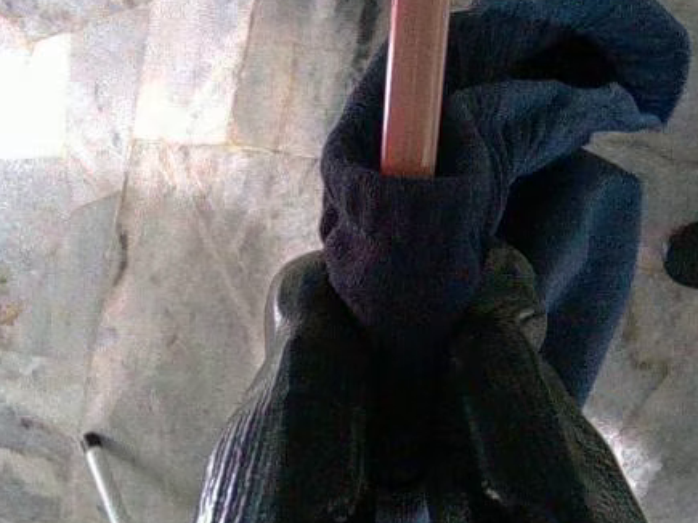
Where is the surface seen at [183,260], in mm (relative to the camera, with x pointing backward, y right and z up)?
(-883, -225, 1)

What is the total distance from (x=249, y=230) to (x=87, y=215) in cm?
27.3

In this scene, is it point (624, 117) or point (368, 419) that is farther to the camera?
point (624, 117)

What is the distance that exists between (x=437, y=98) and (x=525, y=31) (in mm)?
37

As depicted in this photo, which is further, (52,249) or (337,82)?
(52,249)

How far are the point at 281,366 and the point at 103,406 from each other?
1005 mm

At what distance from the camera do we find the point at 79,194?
3.079 feet

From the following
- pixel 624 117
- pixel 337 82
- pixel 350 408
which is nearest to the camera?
pixel 350 408

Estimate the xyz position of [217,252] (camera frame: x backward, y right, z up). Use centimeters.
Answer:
(-86.0, -17.4, 1.1)

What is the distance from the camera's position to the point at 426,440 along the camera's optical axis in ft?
0.250

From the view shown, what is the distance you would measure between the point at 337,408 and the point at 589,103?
0.071 metres

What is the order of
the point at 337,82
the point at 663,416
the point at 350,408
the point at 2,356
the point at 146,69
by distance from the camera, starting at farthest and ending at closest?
the point at 2,356 → the point at 146,69 → the point at 337,82 → the point at 663,416 → the point at 350,408

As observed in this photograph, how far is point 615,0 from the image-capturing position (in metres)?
0.100

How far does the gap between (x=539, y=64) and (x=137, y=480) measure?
1.005 m

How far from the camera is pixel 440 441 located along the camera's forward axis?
2.72 inches

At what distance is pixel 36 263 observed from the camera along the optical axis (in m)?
0.993

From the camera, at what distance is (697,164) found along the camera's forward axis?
2.060ft

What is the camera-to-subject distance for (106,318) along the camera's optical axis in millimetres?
951

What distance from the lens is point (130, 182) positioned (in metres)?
0.899

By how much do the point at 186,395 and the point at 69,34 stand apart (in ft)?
1.753

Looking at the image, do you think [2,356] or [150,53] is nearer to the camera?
[150,53]

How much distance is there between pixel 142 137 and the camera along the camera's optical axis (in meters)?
0.881

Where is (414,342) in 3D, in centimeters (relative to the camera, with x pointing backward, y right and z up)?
(-7.2, 0.7, -0.9)
